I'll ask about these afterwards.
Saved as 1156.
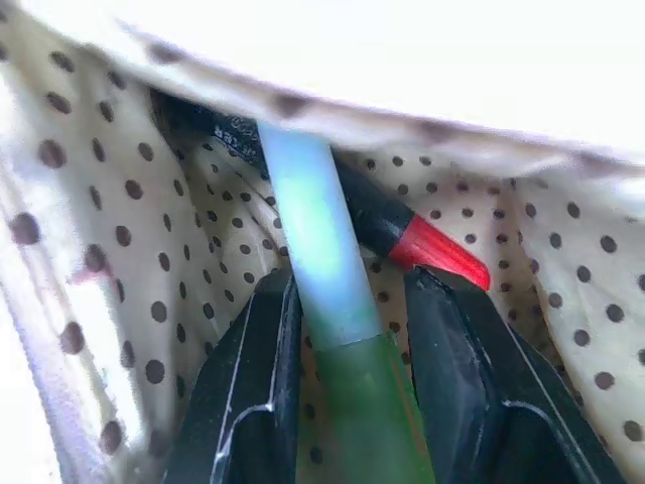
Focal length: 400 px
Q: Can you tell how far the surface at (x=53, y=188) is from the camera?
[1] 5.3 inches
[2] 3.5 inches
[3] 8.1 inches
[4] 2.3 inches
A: [4] 2.3 inches
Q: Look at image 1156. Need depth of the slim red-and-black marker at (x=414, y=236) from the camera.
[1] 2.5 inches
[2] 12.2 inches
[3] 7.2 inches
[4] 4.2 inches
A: [4] 4.2 inches
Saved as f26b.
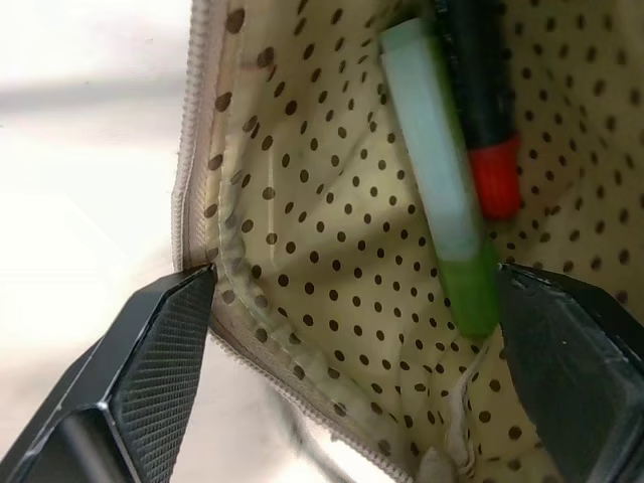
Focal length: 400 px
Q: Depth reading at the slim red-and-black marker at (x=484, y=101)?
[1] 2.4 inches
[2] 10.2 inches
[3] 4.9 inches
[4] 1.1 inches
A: [3] 4.9 inches
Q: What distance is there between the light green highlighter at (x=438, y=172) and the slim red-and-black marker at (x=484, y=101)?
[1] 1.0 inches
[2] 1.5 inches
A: [1] 1.0 inches
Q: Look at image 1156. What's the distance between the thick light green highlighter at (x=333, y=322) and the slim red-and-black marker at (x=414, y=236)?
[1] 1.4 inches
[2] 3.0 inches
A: [1] 1.4 inches
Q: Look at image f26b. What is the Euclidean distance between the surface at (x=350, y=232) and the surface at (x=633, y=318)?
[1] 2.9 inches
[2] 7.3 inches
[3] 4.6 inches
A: [1] 2.9 inches
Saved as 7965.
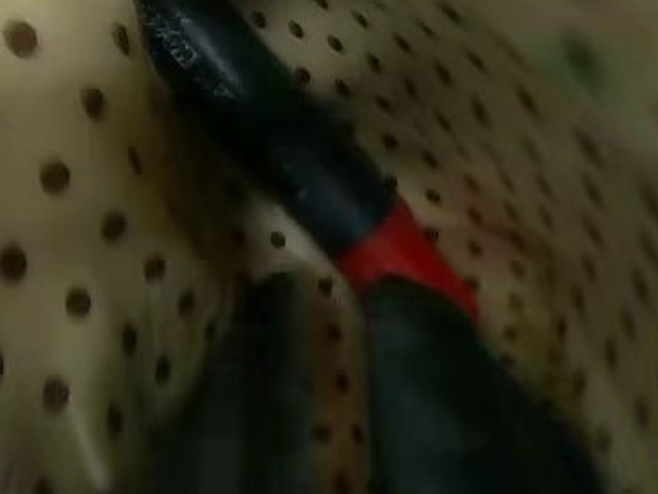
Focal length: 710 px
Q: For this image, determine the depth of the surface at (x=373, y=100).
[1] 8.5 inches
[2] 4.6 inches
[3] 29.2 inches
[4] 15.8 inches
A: [2] 4.6 inches
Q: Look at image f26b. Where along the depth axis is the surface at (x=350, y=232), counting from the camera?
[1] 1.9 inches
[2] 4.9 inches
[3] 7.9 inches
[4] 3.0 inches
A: [2] 4.9 inches
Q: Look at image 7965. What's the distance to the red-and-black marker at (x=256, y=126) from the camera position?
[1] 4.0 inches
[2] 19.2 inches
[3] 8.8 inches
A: [1] 4.0 inches
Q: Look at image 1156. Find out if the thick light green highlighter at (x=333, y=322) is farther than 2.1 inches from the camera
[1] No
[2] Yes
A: [2] Yes
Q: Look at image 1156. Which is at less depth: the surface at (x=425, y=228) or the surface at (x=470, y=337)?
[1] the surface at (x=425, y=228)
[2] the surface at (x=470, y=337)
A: [2] the surface at (x=470, y=337)
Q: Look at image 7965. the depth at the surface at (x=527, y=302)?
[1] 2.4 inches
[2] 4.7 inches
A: [2] 4.7 inches
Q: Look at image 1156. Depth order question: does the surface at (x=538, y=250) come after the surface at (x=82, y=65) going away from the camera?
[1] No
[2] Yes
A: [2] Yes
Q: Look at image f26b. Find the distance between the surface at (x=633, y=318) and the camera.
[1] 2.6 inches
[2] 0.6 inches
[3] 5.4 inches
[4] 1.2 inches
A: [1] 2.6 inches
